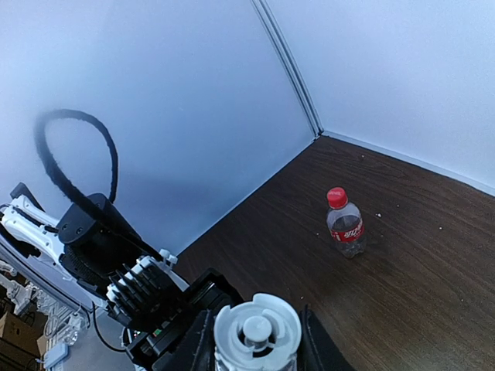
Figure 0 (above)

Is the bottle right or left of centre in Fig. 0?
Right
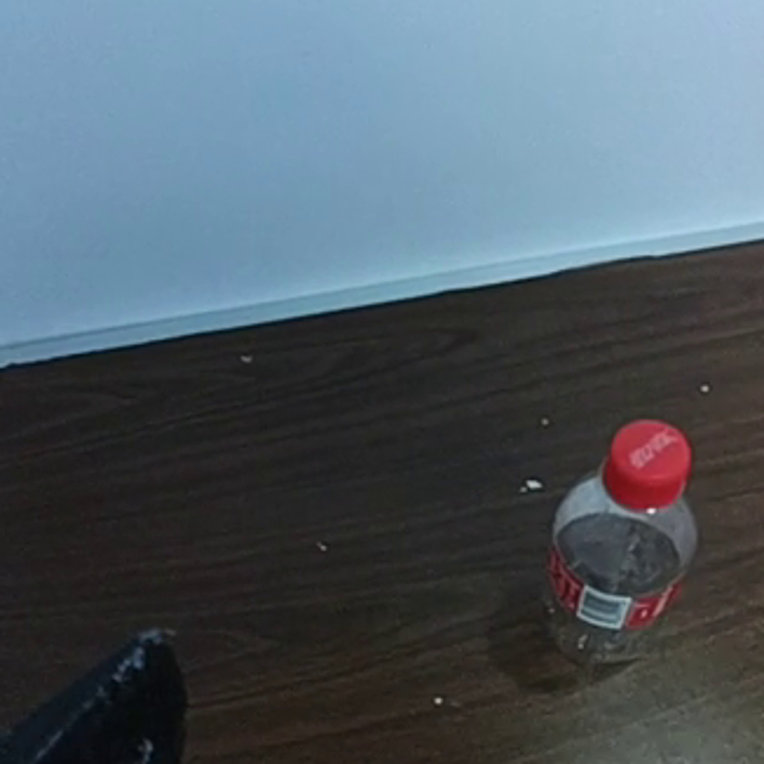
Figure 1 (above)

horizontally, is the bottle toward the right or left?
Right
